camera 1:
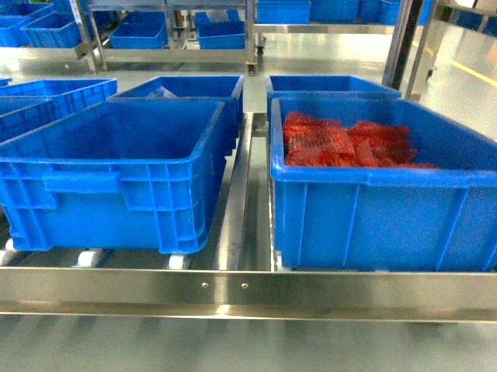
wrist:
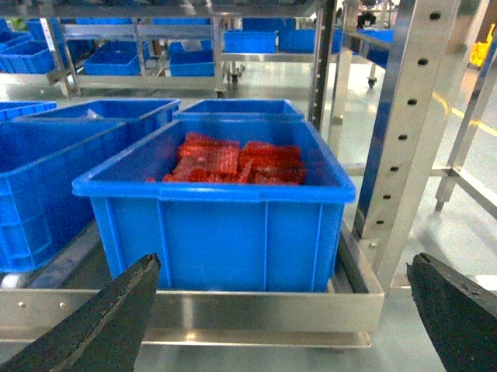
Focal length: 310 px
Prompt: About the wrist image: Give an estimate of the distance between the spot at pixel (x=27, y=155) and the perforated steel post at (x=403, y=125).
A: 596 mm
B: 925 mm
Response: B: 925 mm

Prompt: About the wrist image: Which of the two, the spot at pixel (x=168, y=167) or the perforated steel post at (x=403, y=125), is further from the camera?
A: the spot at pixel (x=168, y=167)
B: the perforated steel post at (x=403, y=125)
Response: A: the spot at pixel (x=168, y=167)

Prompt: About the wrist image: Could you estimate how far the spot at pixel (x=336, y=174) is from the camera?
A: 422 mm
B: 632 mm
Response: A: 422 mm

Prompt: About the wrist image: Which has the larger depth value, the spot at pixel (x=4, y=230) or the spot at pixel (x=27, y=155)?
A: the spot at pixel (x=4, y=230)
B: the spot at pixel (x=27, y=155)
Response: B: the spot at pixel (x=27, y=155)

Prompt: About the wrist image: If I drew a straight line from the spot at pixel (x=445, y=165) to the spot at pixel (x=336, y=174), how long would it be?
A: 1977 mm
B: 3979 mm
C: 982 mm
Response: C: 982 mm

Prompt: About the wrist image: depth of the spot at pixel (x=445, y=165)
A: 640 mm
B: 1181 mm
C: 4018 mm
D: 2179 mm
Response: B: 1181 mm

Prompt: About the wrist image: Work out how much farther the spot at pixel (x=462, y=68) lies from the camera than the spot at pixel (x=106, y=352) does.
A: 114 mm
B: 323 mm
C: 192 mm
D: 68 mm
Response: B: 323 mm

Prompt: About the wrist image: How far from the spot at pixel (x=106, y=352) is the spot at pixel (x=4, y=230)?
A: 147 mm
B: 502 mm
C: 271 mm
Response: B: 502 mm

